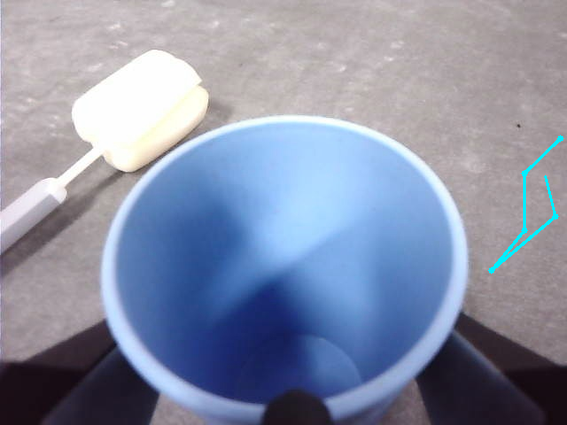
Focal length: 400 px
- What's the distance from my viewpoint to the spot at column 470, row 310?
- Its depth is about 18.8 centimetres.
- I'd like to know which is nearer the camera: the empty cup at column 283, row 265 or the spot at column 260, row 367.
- The spot at column 260, row 367 is nearer.
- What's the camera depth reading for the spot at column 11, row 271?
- Approximately 20.9 centimetres.
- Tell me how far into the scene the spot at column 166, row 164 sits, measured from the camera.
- It's about 9.8 centimetres away.
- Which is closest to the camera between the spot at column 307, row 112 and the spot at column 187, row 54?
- Closer: the spot at column 307, row 112
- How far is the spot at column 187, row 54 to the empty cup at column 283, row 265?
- Looks like 29.1 centimetres.
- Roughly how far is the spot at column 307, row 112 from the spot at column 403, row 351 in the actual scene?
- Close to 23.2 centimetres.
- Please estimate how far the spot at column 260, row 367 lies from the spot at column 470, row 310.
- They're about 13.2 centimetres apart.
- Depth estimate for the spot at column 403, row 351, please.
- 9.2 centimetres or so.
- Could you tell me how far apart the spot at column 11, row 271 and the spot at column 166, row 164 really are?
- 16.6 centimetres
